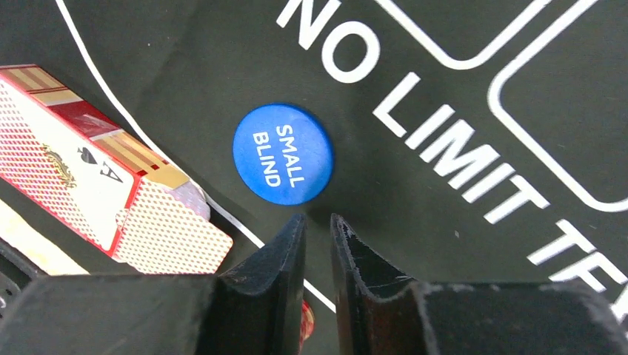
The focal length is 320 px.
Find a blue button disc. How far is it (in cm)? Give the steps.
Position in the image: (282, 146)
Edge pixels: (245, 116), (320, 191)
Size in the image = √((320 - 245)² + (191 - 116)²) = 106 px
True size ≈ 4.8 cm
Distance = focal length × true size / size in the image = 320 × 4.8 / 106 = 14.5 cm
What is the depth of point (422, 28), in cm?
11.7
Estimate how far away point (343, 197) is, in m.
0.151
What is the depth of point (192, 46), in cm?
14.3
